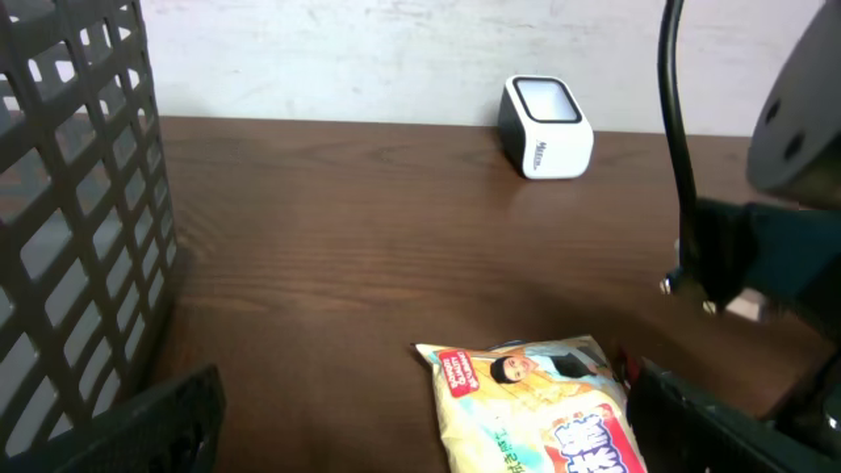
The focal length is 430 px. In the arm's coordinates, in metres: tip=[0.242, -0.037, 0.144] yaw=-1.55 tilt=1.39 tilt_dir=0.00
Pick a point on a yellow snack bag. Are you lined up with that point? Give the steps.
Yellow snack bag: pixel (539, 414)
Where the gripper would land if it went straight down: below the picture
Error right in the picture ≈ 0.085 m
Error up in the picture ≈ 0.083 m
Picture right, in the arm's axes = (cos(yaw), sin(yaw)) = (cos(-1.55), sin(-1.55)) = (0.021, -1.000)
Picture up, in the arm's axes = (-sin(yaw), cos(yaw)) = (1.000, 0.021)
Move = error right * picture right + error up * picture up = 0.085 * (0.021, -1.000) + 0.083 * (1.000, 0.021) = (0.085, -0.083) m
New position = tip + move = (0.242, -0.037) + (0.085, -0.083) = (0.327, -0.120) m
Length of the move = sqrt(0.085^2 + (-0.083)^2) = 0.119 m
Lined up (within 0.02 m)? 0.119 >= 0.02, so no
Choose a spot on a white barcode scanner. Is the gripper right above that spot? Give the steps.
White barcode scanner: pixel (545, 125)
Where the gripper would land if it went straight down: below the picture
Error right in the picture ≈ 0.146 m
Error up in the picture ≈ 0.404 m
Picture right, in the arm's axes = (cos(yaw), sin(yaw)) = (cos(-1.55), sin(-1.55)) = (0.021, -1.000)
Picture up, in the arm's axes = (-sin(yaw), cos(yaw)) = (1.000, 0.021)
Move = error right * picture right + error up * picture up = 0.146 * (0.021, -1.000) + 0.404 * (1.000, 0.021) = (0.407, -0.138) m
New position = tip + move = (0.242, -0.037) + (0.407, -0.138) = (0.649, -0.175) m
Length of the move = sqrt(0.407^2 + (-0.138)^2) = 0.430 m
Lined up (within 0.02 m)? 0.430 >= 0.02, so no
